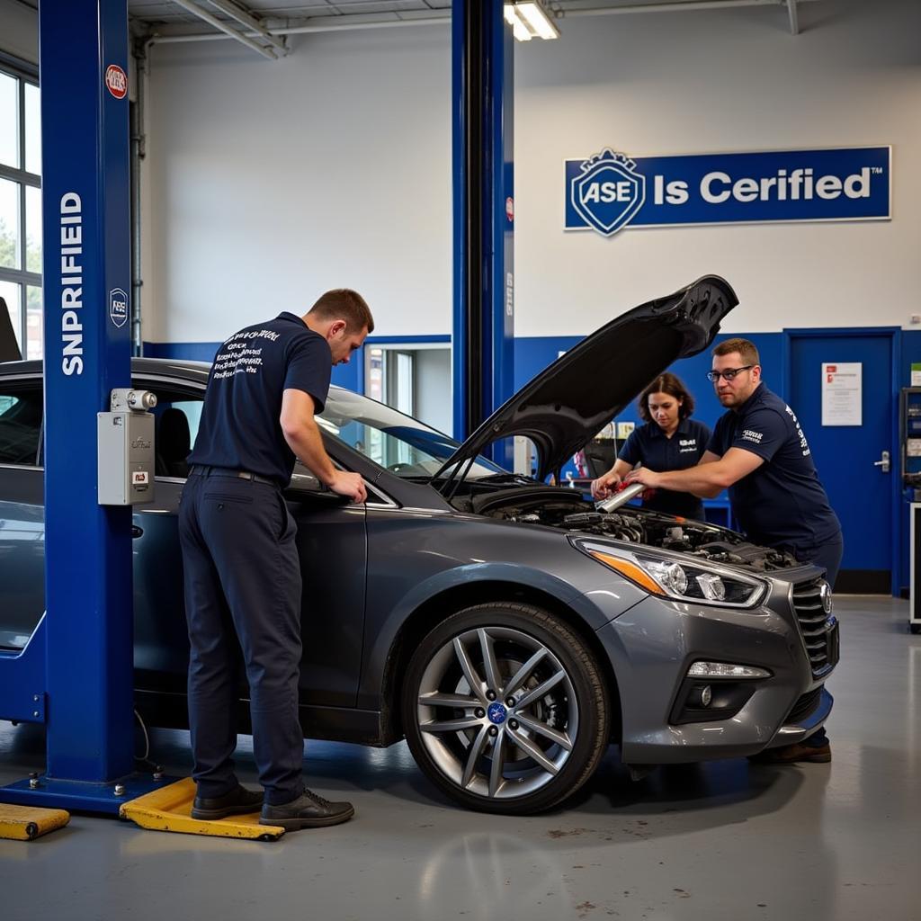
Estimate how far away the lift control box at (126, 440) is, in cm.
365.6
